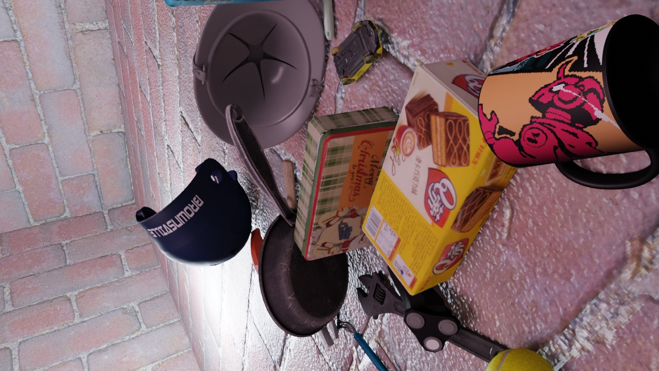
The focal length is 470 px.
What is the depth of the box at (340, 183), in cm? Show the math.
Edge pixels: (353, 110), (333, 255)
True size parallel to the image plane ≈ 18.3 cm
Size in pixels = sqrt((353 - 333)^2 + (255 - 110)^2) = 146 px
Depth = focal length * true size / size in pixels = 470 * 18.3 / 146 = 58.9 cm
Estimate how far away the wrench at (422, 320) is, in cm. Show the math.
Edge pixels: (359, 276), (493, 357)
True size parallel to the image plane ≈ 20.0 cm
Size in pixels = sqrt((493 - 359)^2 + (357 - 276)^2) = 157 px
Depth = focal length * true size / size in pixels = 470 * 20.0 / 157 = 59.9 cm
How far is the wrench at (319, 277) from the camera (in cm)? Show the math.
Edge pixels: (296, 197), (296, 337)
True size parallel to the image plane ≈ 24.6 cm
Size in pixels = 337 - 197 = 140 px
Depth = focal length * true size / size in pixels = 470 * 24.6 / 140 = 82.6 cm
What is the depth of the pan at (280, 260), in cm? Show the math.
Edge pixels: (238, 106), (283, 331)
True size parallel to the image plane ≈ 33.2 cm
Size in pixels = sqrt((283 - 238)^2 + (331 - 106)^2) = 229 px
Depth = focal length * true size / size in pixels = 470 * 33.2 / 229 = 68.1 cm
